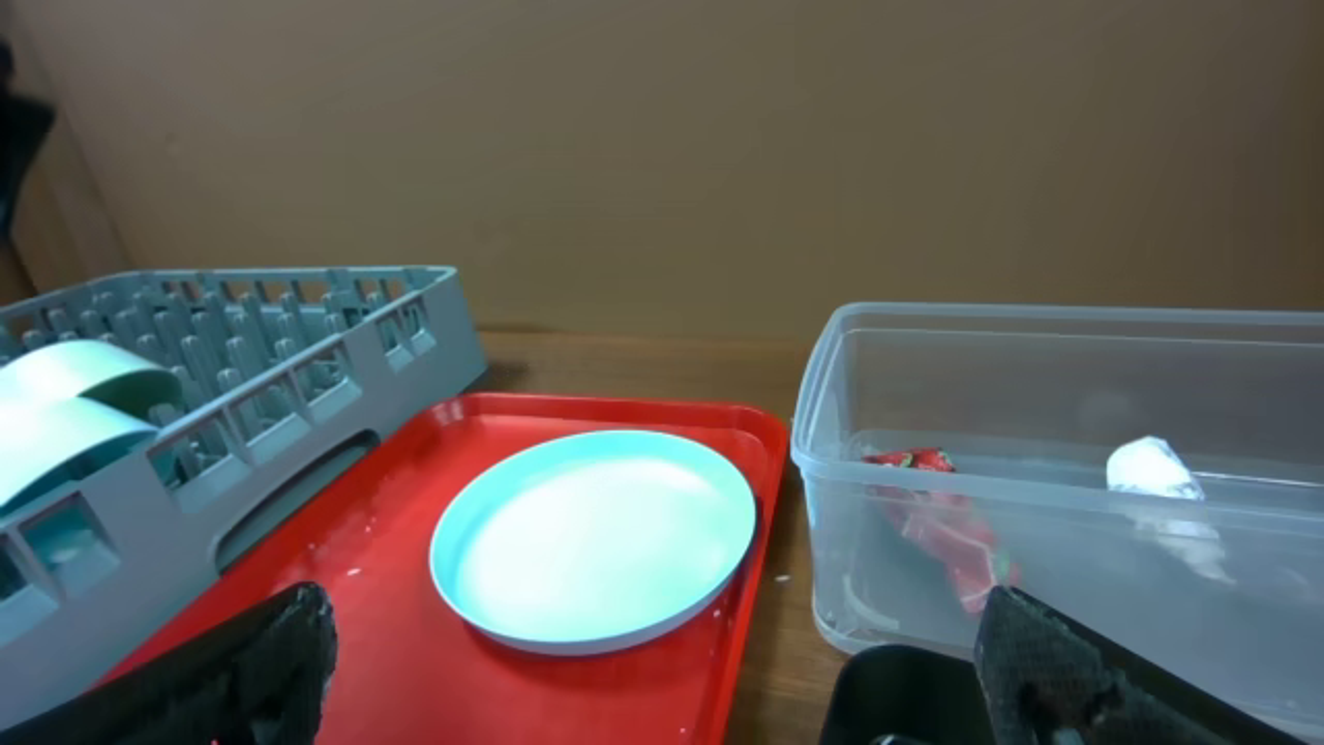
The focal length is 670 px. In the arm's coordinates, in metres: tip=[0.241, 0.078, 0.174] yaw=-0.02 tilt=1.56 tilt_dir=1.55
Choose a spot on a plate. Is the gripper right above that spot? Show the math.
Plate: pixel (590, 539)
Spot straight below the gripper: below the picture
Error right in the picture ≈ -0.059 m
Error up in the picture ≈ 0.244 m
Picture right, in the arm's axes = (cos(yaw), sin(yaw)) = (cos(-0.02), sin(-0.02)) = (1.000, -0.020)
Picture up, in the arm's axes = (-sin(yaw), cos(yaw)) = (0.020, 1.000)
Move = error right * picture right + error up * picture up = -0.059 * (1.000, -0.020) + 0.244 * (0.020, 1.000) = (-0.054, 0.245) m
Goal = tip + move = (0.241, 0.078) + (-0.054, 0.245) = (0.187, 0.323) m
Distance to move = sqrt((-0.054)^2 + 0.245^2) = 0.251 m
Lined up (within 0.02 m)? 0.251 >= 0.02, so no
